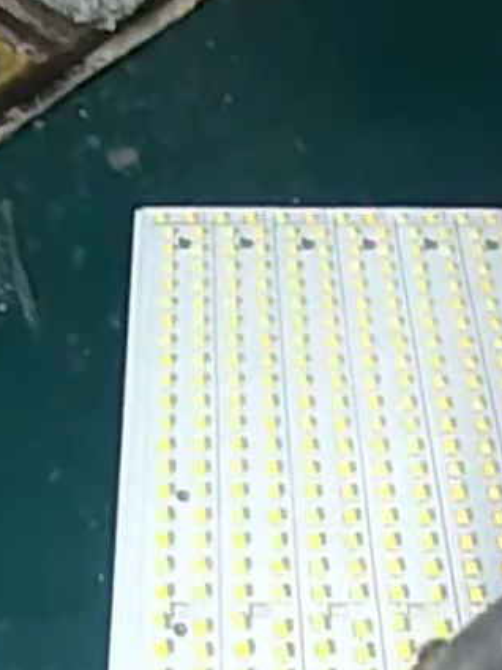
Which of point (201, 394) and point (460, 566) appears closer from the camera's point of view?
point (460, 566)

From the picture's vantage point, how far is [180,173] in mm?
404

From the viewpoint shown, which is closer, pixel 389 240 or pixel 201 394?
pixel 201 394

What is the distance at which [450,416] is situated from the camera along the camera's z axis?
305 millimetres

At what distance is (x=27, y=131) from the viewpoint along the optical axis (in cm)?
41.1

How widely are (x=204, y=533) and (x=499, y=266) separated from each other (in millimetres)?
123

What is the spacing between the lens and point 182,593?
0.269m

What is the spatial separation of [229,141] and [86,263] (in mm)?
76

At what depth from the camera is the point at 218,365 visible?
1.022 feet

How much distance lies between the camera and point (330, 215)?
0.351 metres

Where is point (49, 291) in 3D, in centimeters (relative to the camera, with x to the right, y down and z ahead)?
(-6.4, -1.4, 36.4)

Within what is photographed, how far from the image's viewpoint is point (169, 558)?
274 millimetres

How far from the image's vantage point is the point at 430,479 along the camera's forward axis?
0.957 ft

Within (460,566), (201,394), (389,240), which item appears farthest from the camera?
(389,240)

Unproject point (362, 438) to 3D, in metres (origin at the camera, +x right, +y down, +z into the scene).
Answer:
(0.028, 0.026, 0.299)

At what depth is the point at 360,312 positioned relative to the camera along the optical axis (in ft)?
1.068

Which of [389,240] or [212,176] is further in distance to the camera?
[212,176]

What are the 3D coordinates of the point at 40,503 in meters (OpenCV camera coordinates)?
(-0.058, 0.046, 0.316)

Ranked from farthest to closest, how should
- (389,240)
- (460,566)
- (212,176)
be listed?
(212,176) → (389,240) → (460,566)

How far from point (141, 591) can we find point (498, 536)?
8.6 cm

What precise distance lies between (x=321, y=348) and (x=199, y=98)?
150 mm

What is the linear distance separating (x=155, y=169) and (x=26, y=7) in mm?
92

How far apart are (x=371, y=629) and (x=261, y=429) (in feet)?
0.195
